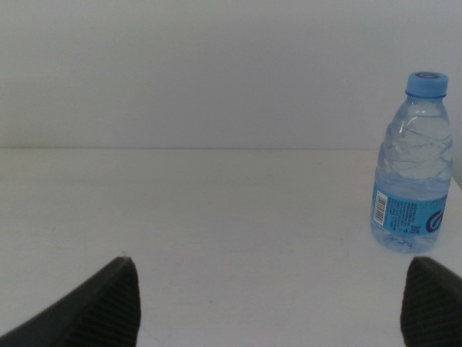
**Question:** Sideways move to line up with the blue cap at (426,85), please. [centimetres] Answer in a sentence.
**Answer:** The left-right offset of the blue cap at (426,85) with respect to the end effector is 13.6 cm right.

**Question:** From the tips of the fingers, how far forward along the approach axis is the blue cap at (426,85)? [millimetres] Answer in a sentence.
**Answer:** The blue cap at (426,85) lies ahead of the gripper tips, along the gripper axis, by 255 mm.

